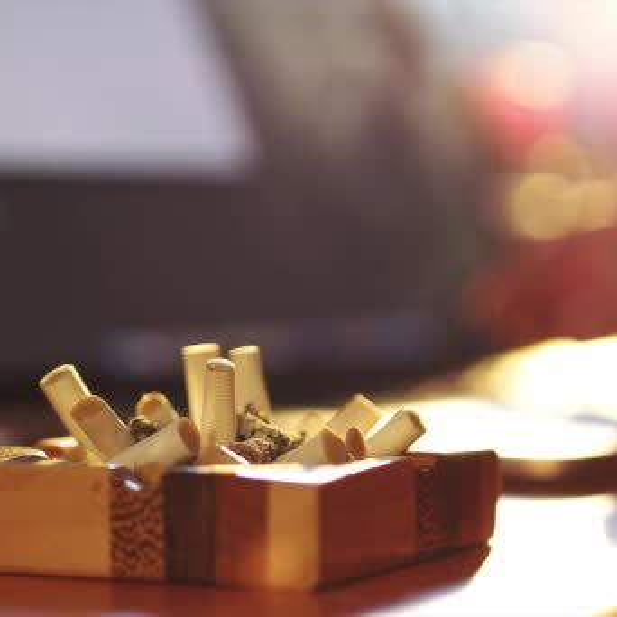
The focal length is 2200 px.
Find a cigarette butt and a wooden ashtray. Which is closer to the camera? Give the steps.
Cigarette butt: at (65, 401), depth ≈ 51.0 cm
Wooden ashtray: at (204, 518), depth ≈ 45.9 cm
Comparison: 45.9 < 51.0
Answer: wooden ashtray
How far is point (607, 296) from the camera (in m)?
0.760
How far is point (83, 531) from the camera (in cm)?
46.8
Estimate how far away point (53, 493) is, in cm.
47.2
